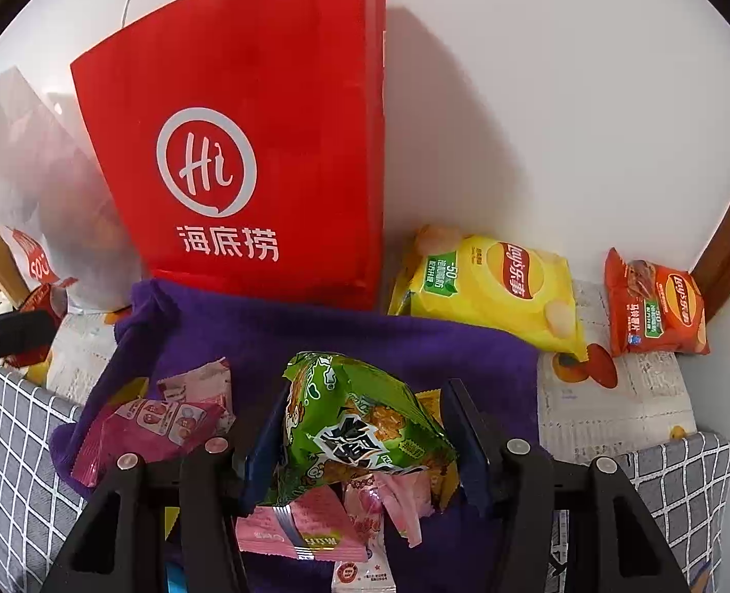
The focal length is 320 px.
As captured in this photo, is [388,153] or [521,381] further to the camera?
[388,153]

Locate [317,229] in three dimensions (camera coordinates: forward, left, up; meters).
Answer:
(0.202, 0.031, 0.044)

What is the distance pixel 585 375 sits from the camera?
0.240 m

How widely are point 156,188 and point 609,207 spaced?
42.6 cm

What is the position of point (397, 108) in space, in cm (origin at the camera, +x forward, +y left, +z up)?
(23.2, -2.7, 15.9)

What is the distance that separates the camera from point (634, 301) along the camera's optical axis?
0.809ft

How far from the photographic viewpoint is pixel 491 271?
0.262 meters

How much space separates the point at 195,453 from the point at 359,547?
0.336 ft

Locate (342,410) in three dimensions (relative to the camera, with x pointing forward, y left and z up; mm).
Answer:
(85, 6, -32)

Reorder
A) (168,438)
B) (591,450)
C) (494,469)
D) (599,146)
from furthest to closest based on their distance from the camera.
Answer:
(599,146) > (591,450) > (168,438) > (494,469)

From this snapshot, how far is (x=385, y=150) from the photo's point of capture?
0.865ft

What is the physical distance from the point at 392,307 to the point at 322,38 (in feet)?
0.662

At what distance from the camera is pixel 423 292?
0.251m

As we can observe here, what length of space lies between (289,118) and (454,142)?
0.161m

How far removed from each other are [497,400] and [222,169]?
0.245 m

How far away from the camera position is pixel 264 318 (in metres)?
0.254

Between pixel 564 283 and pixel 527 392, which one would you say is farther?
pixel 564 283

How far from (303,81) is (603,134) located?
0.872 feet

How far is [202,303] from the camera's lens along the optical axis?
0.262 metres

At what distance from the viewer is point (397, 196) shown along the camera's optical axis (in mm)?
297

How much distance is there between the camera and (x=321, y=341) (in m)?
0.249

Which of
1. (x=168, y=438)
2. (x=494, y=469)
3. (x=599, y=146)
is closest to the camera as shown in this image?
(x=494, y=469)

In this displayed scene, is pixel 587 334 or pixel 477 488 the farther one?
pixel 587 334
